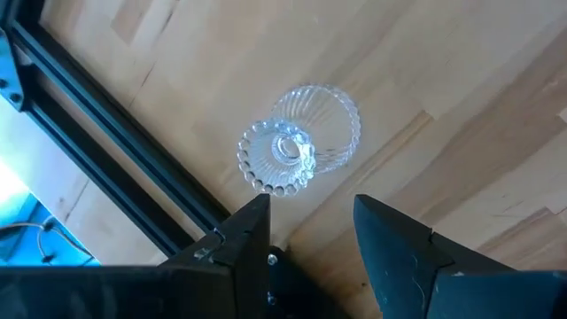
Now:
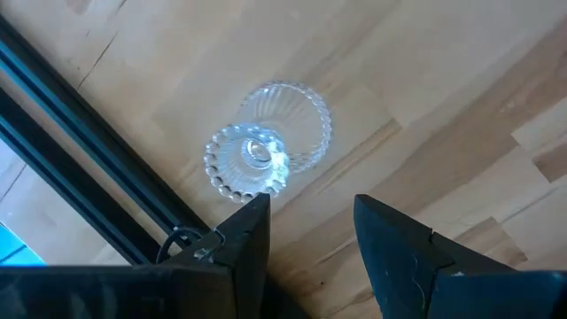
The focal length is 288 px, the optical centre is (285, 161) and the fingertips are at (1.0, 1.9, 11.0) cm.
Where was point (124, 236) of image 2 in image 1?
[171, 240]
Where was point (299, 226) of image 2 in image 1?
[336, 224]
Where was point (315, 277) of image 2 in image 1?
[356, 278]
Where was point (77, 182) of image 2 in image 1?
[130, 193]
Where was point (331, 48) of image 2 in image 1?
[354, 47]
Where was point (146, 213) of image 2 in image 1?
[190, 218]
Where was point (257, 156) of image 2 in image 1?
[286, 153]
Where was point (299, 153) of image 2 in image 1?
[327, 149]
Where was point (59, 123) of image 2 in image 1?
[114, 139]
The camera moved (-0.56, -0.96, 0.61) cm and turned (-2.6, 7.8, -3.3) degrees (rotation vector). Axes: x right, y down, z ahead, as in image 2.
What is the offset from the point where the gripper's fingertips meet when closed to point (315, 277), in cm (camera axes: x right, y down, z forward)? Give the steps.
In image 1: (356, 278)
Lens distortion: small
With the camera's turn undone = (356, 278) rotated by (2.6, -7.8, 3.3) degrees = (309, 263)
Disparity in y = 263 - 277 = -14 px
Pixels from centre = 263 - 161 = 102 px
Depth = (focal length * move down - pixels from centre * move ahead) / disparity = (288 * (-0.96) - 102 * 0.61) / (-14) = (-276.48 - 62.22) / (-14) = -338.7 / (-14) = 24.2 cm
Right of the camera = (x - centre x) * depth / focal length = (315 - 285) * 24.2 / 288 = 2.5 cm
Down from the camera = (y - centre y) * depth / focal length = (277 - 161) * 24.2 / 288 = 9.7 cm
Offset = (right, down, depth) - fingertips = (2.5, 9.7, 24.2) - (1.0, 1.9, 11.0) = (1.5, 7.8, 13.2) cm
Would closing now pinch that exact spot? no
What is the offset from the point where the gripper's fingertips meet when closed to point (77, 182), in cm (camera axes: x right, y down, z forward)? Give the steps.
In image 1: (130, 193)
Lens distortion: small
With the camera's turn undone = (130, 193) rotated by (2.6, -7.8, 3.3) degrees = (74, 171)
Disparity in y = 171 - 182 = -11 px
Pixels from centre = 171 - 161 = 10 px
Depth = (focal length * move down - pixels from centre * move ahead) / disparity = (288 * (-0.96) - 10 * 0.61) / (-11) = (-276.48 - 6.1) / (-11) = -282.58 / (-11) = 25.7 cm
Right of the camera ~ -18.9 cm
Down from the camera ~ 1.9 cm
Offset = (right, down, depth) - fingertips = (-18.9, 1.9, 25.7) - (1.0, 1.9, 11.0) = (-19.9, 0.0, 14.7) cm
Would closing now pinch that exact spot? no
